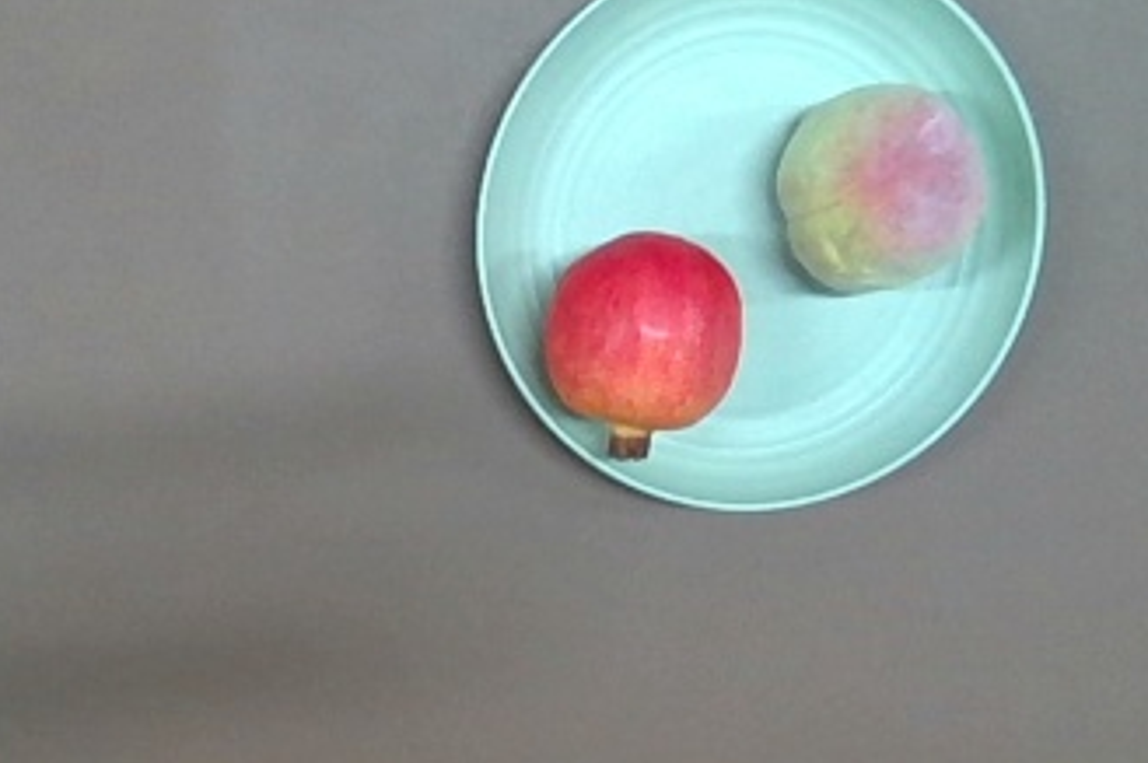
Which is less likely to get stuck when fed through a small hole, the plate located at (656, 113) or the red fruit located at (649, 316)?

The red fruit

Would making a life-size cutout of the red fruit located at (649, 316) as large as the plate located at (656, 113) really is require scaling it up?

Yes

